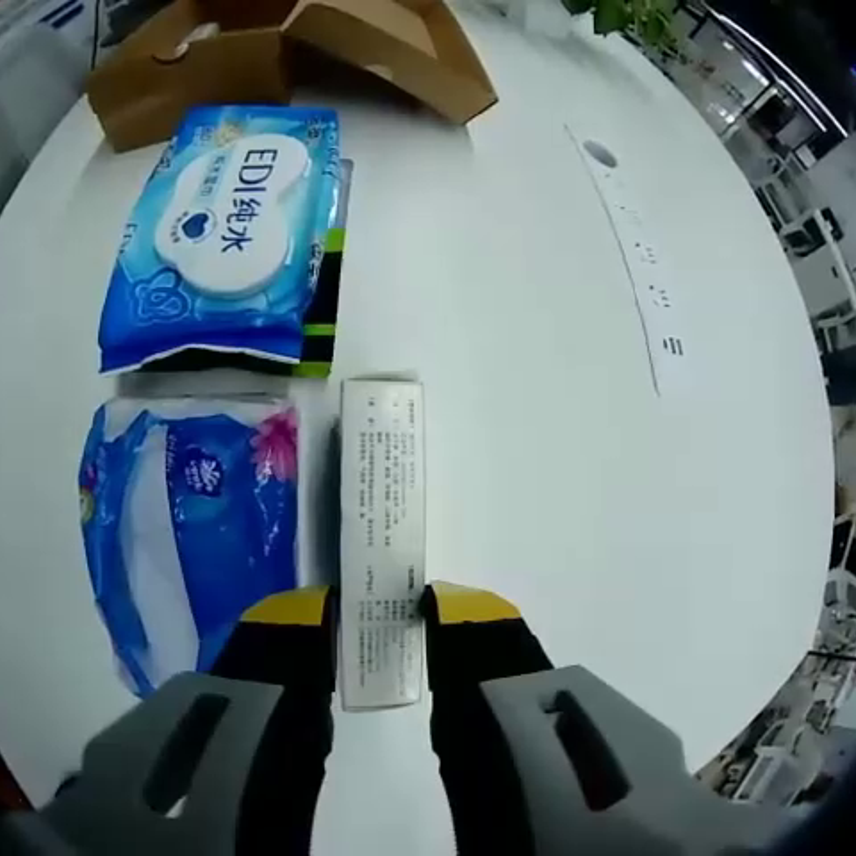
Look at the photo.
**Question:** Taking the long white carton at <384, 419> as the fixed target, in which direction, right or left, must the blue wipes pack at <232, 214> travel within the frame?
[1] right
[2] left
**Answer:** [1]

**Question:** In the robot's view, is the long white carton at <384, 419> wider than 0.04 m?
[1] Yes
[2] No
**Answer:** [2]

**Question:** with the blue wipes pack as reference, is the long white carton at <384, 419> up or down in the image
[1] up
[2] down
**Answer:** [2]

